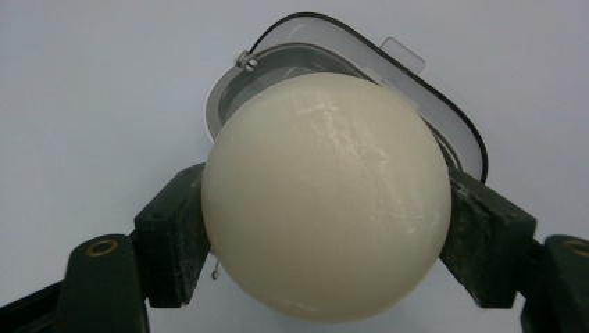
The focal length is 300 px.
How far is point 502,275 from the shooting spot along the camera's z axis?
0.224 ft

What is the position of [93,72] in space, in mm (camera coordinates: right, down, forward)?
(-146, -68, 218)

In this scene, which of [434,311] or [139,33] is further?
[139,33]

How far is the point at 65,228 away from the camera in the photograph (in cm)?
19.0

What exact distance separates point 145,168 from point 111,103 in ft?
0.19

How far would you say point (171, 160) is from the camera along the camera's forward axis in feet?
0.64

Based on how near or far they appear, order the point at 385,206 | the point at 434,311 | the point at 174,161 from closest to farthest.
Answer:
1. the point at 385,206
2. the point at 434,311
3. the point at 174,161

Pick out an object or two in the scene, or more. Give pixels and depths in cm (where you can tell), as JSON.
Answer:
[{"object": "ball", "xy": [327, 194], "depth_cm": 7.0}, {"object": "oval container", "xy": [446, 125]}]

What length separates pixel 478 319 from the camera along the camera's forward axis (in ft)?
0.50

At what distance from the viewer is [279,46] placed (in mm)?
144

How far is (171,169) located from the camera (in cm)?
19.2

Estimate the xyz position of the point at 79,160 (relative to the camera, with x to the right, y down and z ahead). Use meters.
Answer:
(-0.144, -0.004, 0.201)

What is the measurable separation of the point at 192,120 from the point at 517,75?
8.10 inches

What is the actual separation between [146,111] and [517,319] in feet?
0.81

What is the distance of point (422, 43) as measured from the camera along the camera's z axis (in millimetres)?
195

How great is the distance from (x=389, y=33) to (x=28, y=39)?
0.27 meters

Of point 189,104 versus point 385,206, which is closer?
point 385,206

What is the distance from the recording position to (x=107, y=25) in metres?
0.23
